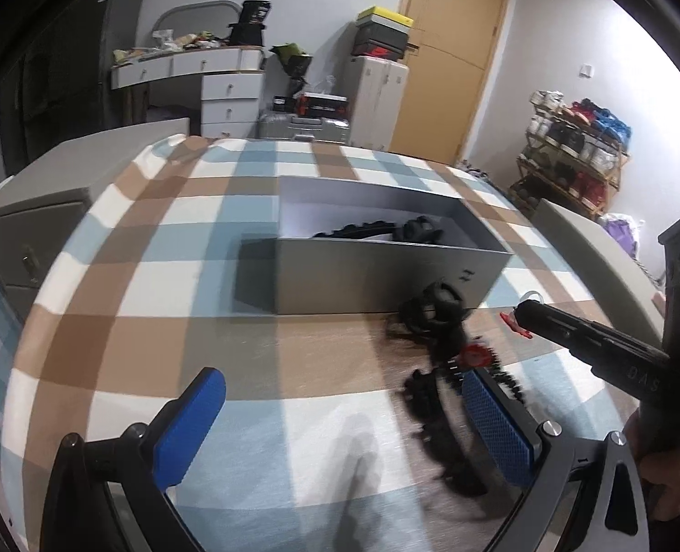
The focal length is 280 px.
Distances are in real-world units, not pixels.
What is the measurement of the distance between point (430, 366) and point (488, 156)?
2426mm

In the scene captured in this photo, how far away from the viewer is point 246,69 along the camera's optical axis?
1188 millimetres

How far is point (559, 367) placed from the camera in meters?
0.196

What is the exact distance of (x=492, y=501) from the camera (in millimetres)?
108

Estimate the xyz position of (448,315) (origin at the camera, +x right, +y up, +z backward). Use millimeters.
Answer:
(70, -25, -171)

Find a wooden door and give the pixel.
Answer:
[451, 58]

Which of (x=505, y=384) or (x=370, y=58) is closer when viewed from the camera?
(x=505, y=384)

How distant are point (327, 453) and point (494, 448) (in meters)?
0.090

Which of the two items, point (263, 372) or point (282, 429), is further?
point (263, 372)

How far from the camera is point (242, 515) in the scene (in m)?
0.092

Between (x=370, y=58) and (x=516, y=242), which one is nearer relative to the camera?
(x=516, y=242)

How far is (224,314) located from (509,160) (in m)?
2.306

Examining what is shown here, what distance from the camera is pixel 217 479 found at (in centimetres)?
10.4

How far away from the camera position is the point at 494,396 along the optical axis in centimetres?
8.0

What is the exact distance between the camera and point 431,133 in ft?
6.833

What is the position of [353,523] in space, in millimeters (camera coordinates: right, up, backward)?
(6, -122, -98)

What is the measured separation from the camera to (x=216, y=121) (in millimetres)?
1349

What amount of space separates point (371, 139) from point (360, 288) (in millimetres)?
1631
